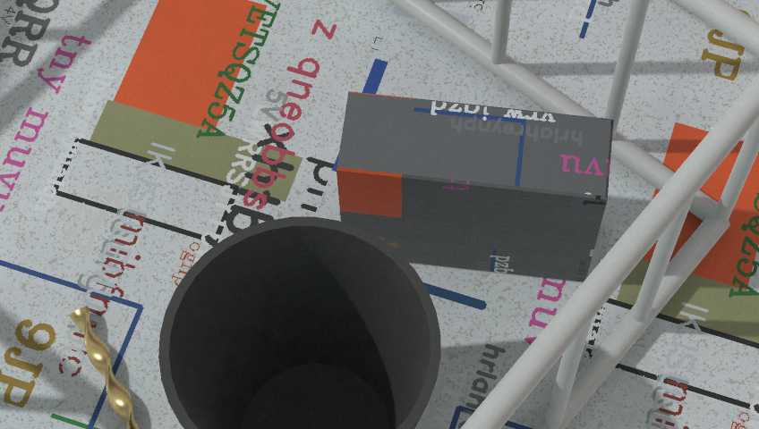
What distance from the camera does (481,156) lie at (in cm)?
51.7

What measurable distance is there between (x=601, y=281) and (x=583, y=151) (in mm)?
83

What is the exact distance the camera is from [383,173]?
0.515 meters

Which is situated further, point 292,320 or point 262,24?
point 262,24

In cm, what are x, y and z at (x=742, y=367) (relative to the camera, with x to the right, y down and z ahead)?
(12.4, 5.2, 56.0)

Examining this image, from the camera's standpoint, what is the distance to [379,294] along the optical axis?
501 mm

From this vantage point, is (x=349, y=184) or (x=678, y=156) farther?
(x=678, y=156)

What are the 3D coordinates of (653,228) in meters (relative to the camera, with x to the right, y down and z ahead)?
(0.075, 0.004, 0.449)

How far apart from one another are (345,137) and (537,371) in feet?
0.397

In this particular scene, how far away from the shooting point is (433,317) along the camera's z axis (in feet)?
1.544

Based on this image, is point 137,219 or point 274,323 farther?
point 137,219

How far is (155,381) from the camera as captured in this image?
1.842ft

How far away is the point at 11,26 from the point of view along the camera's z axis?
620 mm

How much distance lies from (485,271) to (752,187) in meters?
0.101

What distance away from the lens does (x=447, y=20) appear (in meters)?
0.608

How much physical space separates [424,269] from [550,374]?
58mm

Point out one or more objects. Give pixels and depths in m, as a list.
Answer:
- box [475, 183]: 0.513 m

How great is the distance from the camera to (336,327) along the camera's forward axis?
535mm
